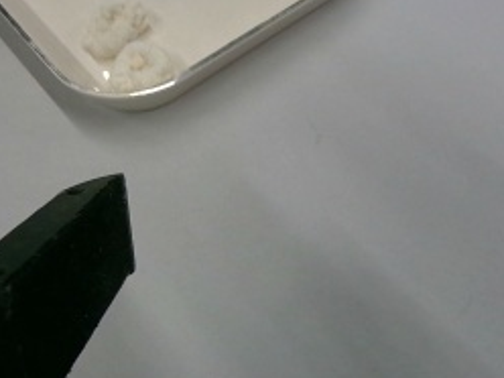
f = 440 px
Length of the white puff seen at [120, 19]?
=> ~2.8 centimetres.
